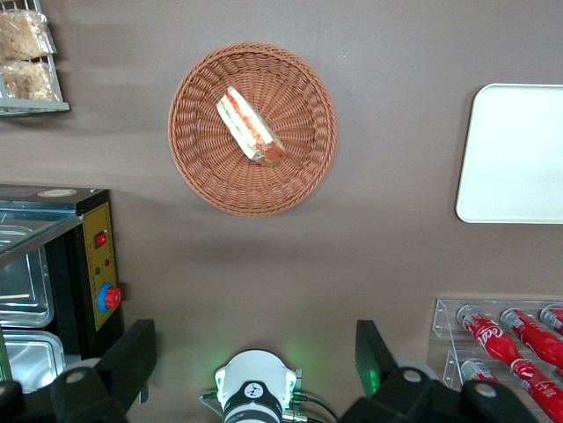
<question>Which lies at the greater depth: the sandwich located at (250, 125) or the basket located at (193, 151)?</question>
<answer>The basket.</answer>
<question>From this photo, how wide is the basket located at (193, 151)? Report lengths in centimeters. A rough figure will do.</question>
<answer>29 cm.</answer>
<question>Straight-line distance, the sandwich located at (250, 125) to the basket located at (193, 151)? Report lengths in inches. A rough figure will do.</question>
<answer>6 in.</answer>
